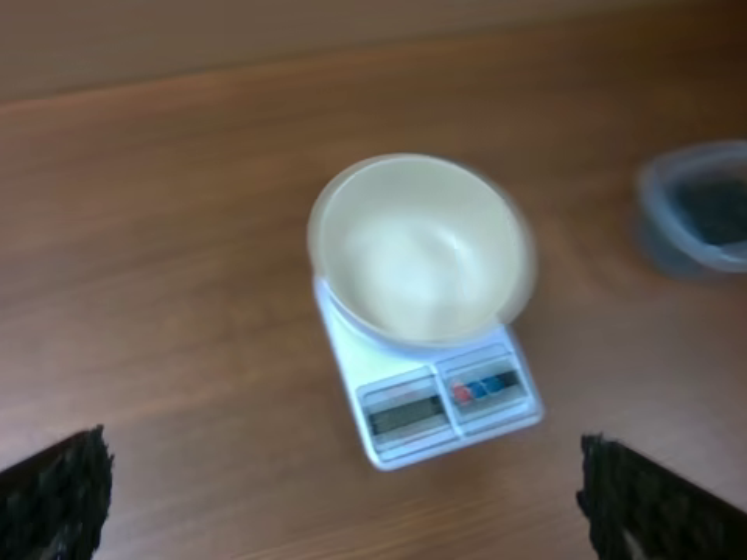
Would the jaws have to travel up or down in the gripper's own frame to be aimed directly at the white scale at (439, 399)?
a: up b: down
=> b
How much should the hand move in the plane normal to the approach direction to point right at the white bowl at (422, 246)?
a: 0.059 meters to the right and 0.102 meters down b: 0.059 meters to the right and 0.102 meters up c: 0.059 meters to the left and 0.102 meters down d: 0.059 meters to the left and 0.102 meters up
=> a
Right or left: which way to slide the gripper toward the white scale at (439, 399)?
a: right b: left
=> a
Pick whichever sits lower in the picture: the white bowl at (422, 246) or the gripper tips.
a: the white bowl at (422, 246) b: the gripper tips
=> b
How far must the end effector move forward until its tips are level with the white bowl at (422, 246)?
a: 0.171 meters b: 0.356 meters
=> b
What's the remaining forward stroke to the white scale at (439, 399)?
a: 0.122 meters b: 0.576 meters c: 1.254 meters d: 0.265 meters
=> d
